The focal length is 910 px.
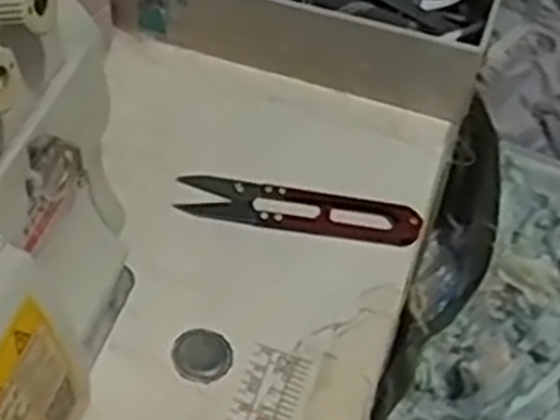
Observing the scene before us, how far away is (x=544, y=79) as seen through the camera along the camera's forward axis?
1.818 m

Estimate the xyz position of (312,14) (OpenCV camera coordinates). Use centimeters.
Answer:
(1.6, -10.6, 49.7)

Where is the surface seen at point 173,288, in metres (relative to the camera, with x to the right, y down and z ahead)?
(-0.050, 0.037, 0.427)

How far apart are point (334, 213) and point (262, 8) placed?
0.122 m

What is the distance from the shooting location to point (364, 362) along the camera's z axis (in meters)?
0.417

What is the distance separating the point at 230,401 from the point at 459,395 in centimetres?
50.3

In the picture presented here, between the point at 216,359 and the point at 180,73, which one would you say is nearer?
the point at 216,359

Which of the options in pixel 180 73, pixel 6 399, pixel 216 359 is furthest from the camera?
pixel 180 73

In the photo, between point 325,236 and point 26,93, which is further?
point 325,236

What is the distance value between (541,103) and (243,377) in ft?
5.027

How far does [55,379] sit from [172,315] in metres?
0.105

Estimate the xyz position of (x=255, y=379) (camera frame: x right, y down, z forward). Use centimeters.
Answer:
(-1.2, 7.4, 40.5)

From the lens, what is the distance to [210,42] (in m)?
0.531

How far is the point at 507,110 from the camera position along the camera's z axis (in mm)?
1857

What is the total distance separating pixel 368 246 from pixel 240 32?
0.483 feet

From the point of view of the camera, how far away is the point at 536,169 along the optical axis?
1.130m

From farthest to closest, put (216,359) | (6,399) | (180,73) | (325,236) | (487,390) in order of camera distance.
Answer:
(487,390) > (180,73) > (325,236) > (216,359) > (6,399)

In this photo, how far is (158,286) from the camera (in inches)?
16.70

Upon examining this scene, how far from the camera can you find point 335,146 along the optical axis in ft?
1.635

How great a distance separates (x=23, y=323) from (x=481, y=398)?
0.599m

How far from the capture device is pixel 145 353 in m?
0.405

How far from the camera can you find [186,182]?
1.544 feet

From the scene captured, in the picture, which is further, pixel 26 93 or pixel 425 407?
pixel 425 407
